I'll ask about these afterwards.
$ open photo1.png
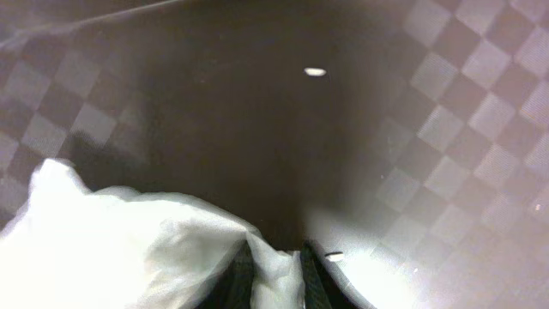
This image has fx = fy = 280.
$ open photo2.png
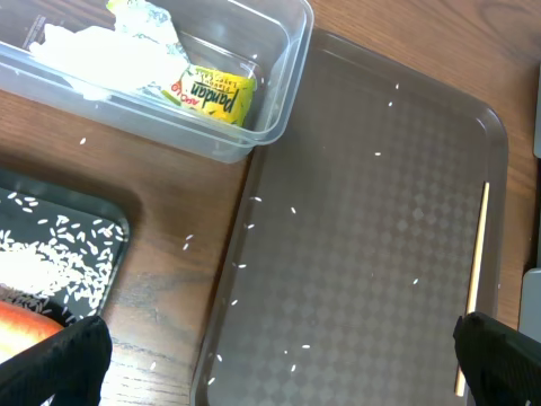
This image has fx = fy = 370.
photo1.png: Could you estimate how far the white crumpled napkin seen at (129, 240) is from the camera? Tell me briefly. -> Around 0.093 meters.
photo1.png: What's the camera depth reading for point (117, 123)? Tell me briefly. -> Maybe 0.094 meters.
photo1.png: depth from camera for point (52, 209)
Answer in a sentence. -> It's roughly 0.093 meters from the lens.
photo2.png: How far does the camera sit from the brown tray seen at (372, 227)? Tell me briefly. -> Maybe 0.376 meters.
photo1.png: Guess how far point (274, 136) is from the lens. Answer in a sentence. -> It's about 0.094 meters away.
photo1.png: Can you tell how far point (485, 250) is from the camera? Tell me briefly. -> Roughly 0.100 meters.
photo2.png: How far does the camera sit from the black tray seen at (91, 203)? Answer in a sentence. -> The depth is 0.306 meters.
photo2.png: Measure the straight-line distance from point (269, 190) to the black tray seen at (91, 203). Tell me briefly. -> Around 0.154 meters.
